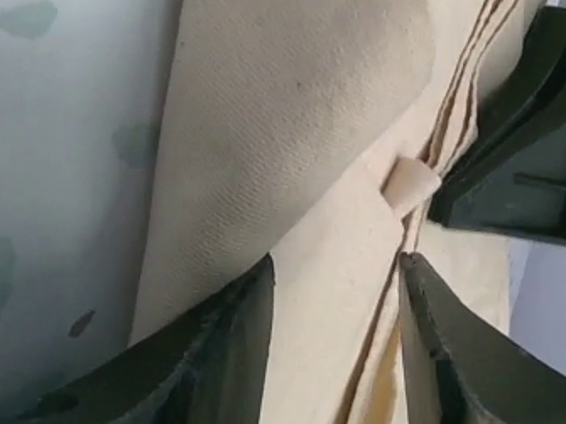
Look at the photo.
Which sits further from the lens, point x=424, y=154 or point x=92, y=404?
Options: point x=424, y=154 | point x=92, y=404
point x=424, y=154
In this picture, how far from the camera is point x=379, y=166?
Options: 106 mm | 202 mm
202 mm
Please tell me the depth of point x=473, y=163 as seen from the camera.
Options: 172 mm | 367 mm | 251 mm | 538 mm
251 mm
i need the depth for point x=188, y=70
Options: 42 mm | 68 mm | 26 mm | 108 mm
108 mm
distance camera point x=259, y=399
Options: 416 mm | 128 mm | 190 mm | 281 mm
128 mm
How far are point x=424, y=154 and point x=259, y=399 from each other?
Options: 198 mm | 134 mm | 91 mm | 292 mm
134 mm
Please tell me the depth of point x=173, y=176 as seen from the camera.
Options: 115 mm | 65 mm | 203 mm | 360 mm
115 mm
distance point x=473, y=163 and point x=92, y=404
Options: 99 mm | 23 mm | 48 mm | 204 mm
204 mm
